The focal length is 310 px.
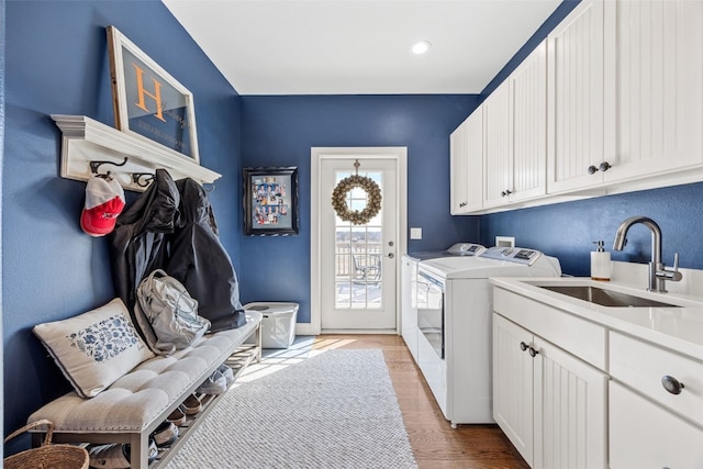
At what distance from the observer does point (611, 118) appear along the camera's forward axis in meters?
1.27

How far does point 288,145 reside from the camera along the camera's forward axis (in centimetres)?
346

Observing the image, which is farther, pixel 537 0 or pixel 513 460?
pixel 537 0

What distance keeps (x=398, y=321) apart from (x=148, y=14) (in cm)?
328

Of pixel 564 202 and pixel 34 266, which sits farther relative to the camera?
pixel 564 202

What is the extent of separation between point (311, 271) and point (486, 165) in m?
2.03

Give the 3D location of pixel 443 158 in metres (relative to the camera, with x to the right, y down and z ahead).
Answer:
(1.01, -0.83, 3.44)

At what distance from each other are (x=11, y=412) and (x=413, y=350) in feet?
7.98

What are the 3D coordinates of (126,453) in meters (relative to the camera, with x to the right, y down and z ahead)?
(-0.88, 0.86, 1.23)

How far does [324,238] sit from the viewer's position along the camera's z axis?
353 cm

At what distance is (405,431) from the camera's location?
1821mm

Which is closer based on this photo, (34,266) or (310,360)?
(34,266)

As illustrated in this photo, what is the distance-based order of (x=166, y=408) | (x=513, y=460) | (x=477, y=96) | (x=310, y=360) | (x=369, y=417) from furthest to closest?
(x=477, y=96) > (x=310, y=360) > (x=369, y=417) > (x=513, y=460) > (x=166, y=408)

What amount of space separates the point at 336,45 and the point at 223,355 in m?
2.40

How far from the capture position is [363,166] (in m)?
3.50

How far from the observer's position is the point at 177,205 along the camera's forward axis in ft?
5.63

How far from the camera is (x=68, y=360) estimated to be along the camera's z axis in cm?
119

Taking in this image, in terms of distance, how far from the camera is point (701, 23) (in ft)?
3.13

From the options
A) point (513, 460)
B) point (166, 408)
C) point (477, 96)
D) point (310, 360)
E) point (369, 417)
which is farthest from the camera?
point (477, 96)

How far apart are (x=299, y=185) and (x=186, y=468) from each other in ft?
8.39

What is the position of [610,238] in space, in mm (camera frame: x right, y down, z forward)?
(1401, 24, 1695)

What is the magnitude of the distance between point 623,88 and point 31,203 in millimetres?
2345

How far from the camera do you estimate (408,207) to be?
3443 millimetres
